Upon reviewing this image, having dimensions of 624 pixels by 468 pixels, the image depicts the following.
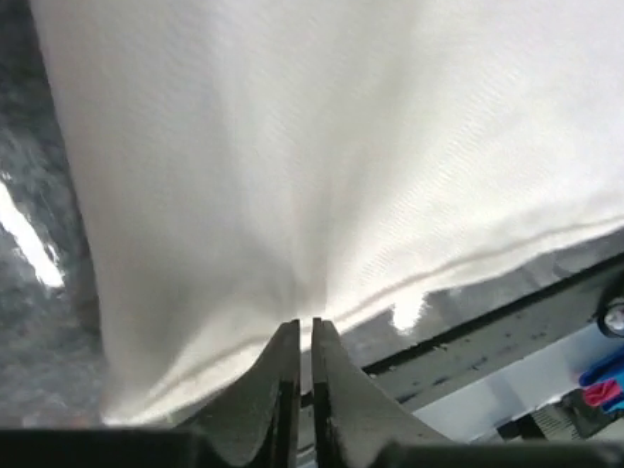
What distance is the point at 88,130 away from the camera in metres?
0.089

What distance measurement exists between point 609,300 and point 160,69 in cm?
38.0

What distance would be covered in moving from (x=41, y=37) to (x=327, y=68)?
0.048 m

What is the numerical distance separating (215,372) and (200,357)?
1.1 centimetres

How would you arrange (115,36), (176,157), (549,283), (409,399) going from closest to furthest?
(115,36)
(176,157)
(549,283)
(409,399)

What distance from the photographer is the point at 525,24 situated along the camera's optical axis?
12.0 centimetres

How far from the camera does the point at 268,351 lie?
0.386ft

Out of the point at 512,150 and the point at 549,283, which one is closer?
the point at 512,150

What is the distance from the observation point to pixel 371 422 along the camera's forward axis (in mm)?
81

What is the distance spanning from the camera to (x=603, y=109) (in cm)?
15.9

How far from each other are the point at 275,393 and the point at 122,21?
0.202ft

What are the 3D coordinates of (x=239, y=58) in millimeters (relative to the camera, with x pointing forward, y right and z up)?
(92, -12, 29)

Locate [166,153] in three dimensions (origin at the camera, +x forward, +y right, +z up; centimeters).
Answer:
(9.8, -2.6, 1.4)

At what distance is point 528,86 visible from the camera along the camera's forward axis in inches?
5.37

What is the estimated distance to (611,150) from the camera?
17.8cm

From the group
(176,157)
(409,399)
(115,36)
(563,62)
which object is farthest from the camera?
(409,399)

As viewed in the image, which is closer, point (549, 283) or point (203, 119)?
point (203, 119)

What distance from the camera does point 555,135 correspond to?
0.514 feet

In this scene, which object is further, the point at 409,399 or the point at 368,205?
the point at 409,399

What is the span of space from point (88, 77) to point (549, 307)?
0.314 meters

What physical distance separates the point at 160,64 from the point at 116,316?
0.216ft

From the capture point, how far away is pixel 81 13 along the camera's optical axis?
0.074m

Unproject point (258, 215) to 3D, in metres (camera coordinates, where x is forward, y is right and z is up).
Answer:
(0.123, -0.012, 0.004)
